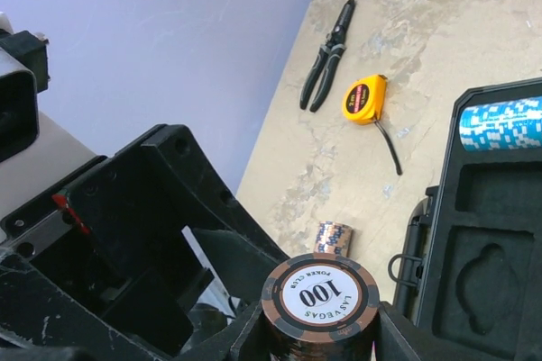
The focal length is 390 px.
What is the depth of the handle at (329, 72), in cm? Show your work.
True size ≈ 10.2 cm
Edges: (315, 111), (340, 44)
Size in the image = sqrt((340 - 315)^2 + (111 - 44)^2) = 72 px
Distance = focal length * true size / size in the image = 390 * 10.2 / 72 = 55.2 cm
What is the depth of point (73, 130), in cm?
56.1
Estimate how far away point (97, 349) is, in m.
0.137
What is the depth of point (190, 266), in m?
0.215
